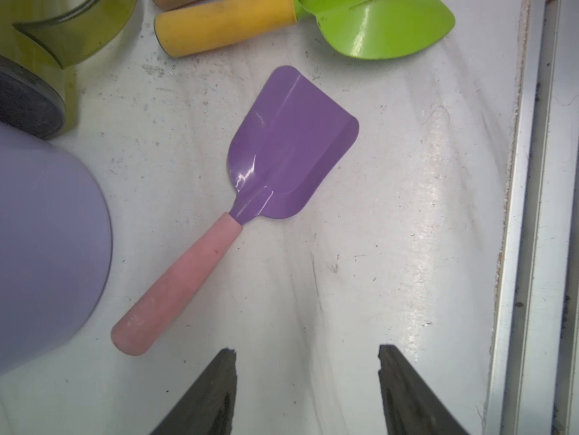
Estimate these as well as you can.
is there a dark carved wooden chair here No
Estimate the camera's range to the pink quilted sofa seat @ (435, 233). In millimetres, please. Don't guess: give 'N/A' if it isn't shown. N/A
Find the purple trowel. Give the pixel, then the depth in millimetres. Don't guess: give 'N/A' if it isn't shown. (289, 151), 172 millimetres
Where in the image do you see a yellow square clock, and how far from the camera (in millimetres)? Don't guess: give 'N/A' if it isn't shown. N/A
